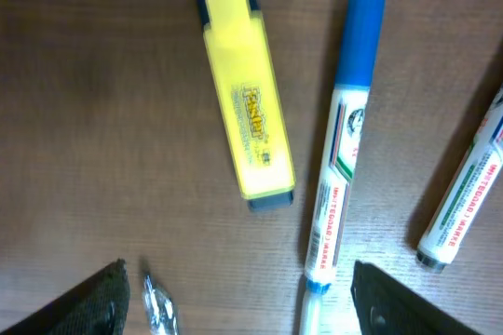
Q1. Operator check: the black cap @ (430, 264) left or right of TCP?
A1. right

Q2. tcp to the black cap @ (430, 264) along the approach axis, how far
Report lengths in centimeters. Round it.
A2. ~4 centimeters

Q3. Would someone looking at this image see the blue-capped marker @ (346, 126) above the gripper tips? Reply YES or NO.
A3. YES

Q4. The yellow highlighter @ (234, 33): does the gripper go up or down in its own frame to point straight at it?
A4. up

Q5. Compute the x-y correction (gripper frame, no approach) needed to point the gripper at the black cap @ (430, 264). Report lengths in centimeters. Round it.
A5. right: 9 centimeters / down: 4 centimeters

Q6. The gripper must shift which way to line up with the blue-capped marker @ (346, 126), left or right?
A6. right

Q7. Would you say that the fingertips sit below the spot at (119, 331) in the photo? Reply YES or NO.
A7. NO

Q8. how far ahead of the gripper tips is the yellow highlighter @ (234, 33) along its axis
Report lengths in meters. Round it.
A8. ~0.06 meters

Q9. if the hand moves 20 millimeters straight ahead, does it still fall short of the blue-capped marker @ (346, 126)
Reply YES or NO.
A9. YES

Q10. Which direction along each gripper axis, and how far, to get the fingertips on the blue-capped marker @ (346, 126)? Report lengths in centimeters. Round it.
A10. right: 4 centimeters / up: 3 centimeters / forward: 5 centimeters

